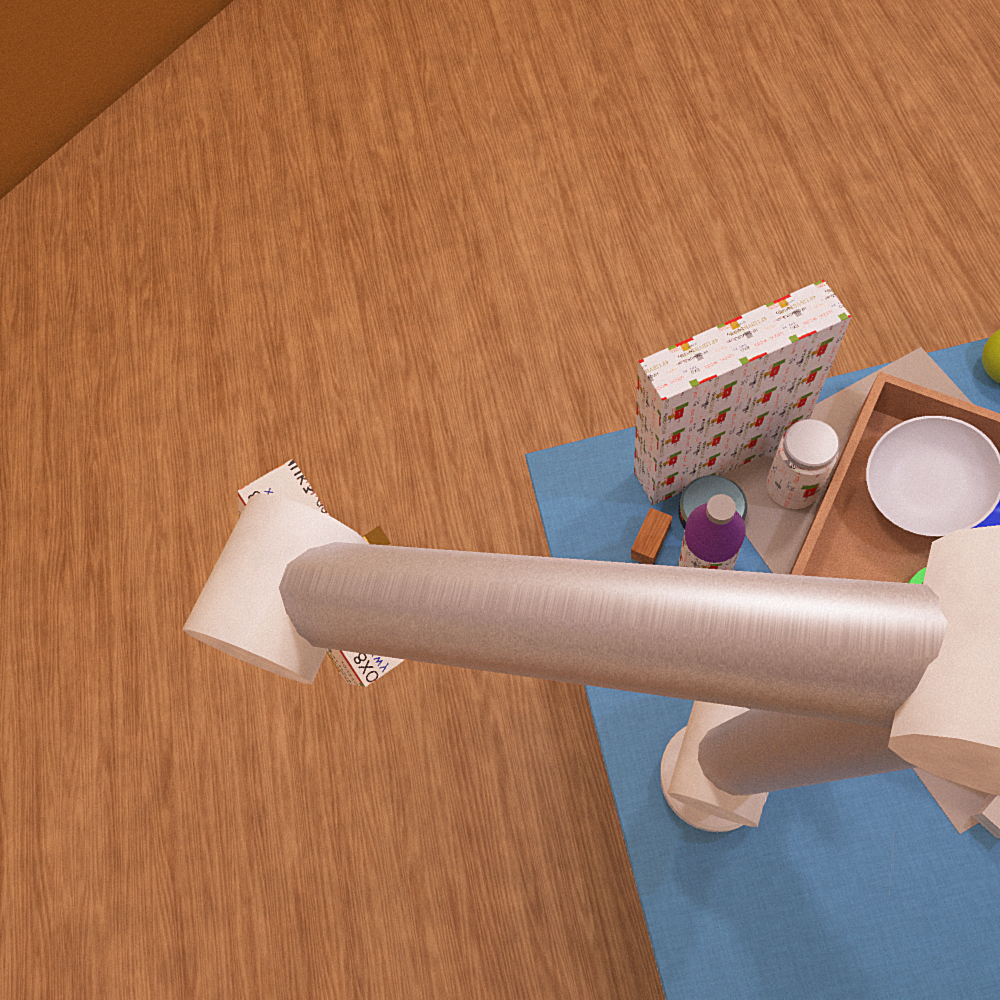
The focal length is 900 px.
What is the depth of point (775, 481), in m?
1.134
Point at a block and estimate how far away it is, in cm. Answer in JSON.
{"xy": [651, 537], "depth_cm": 114.3}
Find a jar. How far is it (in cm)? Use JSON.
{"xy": [802, 463], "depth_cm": 105.5}
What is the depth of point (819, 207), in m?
2.189
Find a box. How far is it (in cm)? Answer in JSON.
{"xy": [733, 389], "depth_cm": 98.7}
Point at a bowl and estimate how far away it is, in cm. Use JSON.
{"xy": [934, 475], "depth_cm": 111.6}
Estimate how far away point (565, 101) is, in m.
2.426
